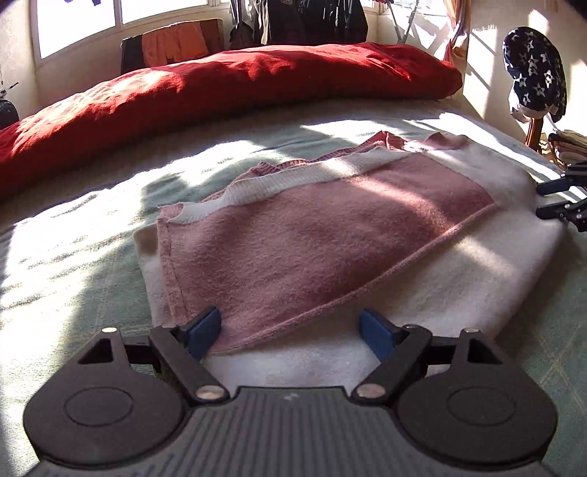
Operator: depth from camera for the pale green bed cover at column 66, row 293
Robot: 19cm
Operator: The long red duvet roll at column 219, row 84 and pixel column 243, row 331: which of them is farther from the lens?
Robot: The long red duvet roll at column 219, row 84
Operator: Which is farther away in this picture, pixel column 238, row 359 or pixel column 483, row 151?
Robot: Pixel column 483, row 151
